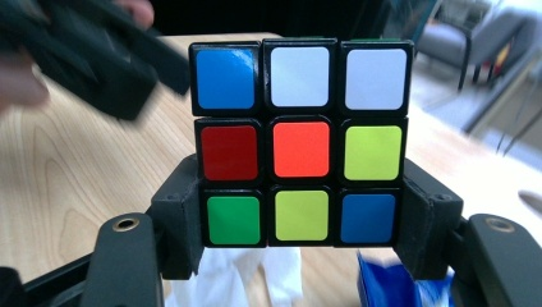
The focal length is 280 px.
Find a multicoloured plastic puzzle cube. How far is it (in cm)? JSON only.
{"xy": [299, 100], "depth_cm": 7.3}
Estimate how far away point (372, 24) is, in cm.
128.0
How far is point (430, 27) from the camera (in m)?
2.678
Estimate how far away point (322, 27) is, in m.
1.337
